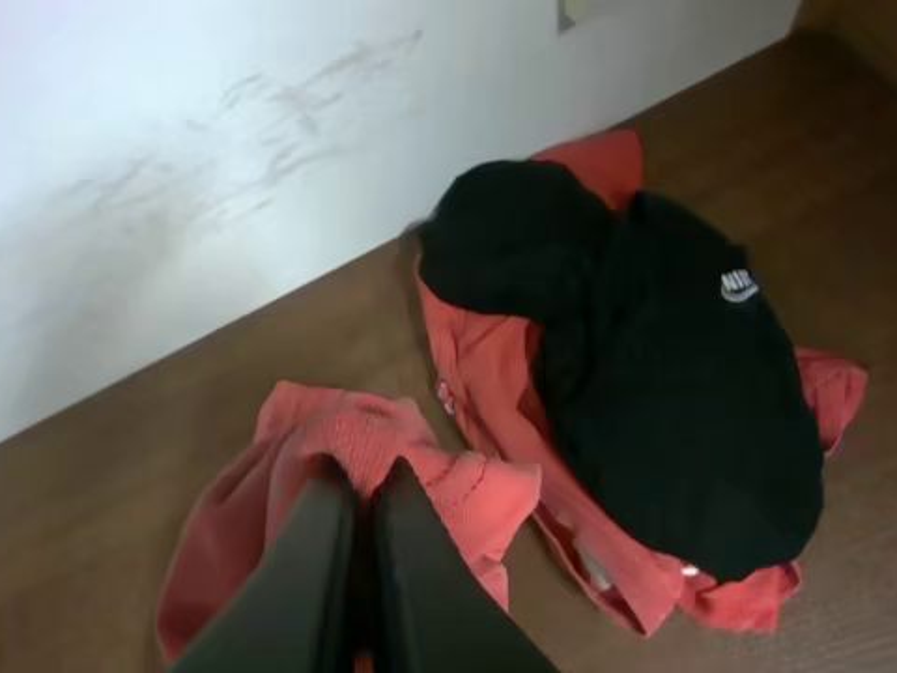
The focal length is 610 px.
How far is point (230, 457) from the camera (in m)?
0.508
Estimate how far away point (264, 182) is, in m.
0.440
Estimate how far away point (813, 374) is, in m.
0.387
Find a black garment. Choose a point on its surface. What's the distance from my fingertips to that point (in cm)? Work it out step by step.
Where the fingertips would meet: at (359, 558), depth ≈ 9.5 cm
Black garment: at (668, 367), depth ≈ 37.2 cm
Forward = object depth - fingertip depth = 37.2 - 9.5 = 27.7 cm
Right of the fingertips ≈ 19.0 cm
Down from the fingertips ≈ -1.5 cm
Distance = sqrt(forward^2 + right^2 + down^2) = sqrt(27.7^2 + 19.0^2 + (-1.5)^2) = 33.6 cm
